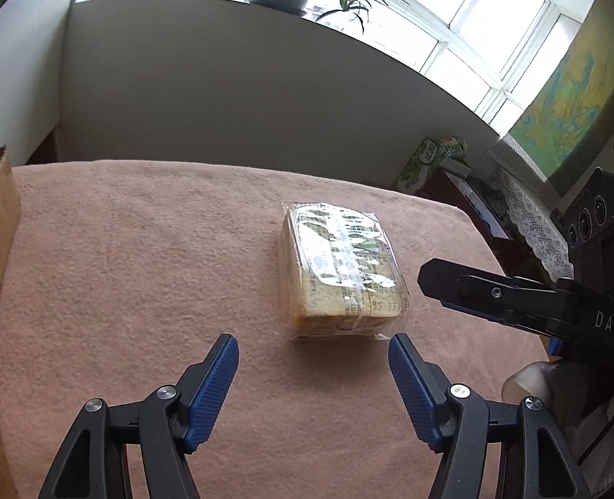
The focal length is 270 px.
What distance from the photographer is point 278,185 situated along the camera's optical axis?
0.899 feet

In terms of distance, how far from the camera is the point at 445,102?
714 mm

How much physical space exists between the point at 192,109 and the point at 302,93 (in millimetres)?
275

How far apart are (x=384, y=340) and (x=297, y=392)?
84mm

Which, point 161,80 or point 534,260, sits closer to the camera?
point 161,80

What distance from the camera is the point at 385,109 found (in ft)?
2.32

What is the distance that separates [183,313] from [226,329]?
2.9 centimetres

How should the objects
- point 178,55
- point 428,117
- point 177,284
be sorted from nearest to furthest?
1. point 177,284
2. point 178,55
3. point 428,117

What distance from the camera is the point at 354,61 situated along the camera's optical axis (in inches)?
22.31

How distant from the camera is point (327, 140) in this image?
0.75 metres

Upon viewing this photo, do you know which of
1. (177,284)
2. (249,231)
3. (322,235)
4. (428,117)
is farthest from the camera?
(428,117)

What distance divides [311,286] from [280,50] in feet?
1.97

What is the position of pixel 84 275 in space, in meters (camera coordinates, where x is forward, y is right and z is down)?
(0.136, -0.149, 0.014)

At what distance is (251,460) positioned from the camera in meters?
0.11

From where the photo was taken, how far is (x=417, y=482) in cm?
12.0

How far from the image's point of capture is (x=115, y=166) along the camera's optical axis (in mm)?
206

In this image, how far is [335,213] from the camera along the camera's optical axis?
0.22m

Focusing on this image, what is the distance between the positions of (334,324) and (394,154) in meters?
0.84

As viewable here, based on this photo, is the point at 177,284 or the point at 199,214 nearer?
the point at 177,284

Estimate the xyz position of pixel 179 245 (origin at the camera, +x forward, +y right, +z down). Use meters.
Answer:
(0.183, -0.093, -0.004)

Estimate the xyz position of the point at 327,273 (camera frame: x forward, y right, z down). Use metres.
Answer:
(0.173, 0.013, 0.016)

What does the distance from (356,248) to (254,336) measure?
3.71 inches
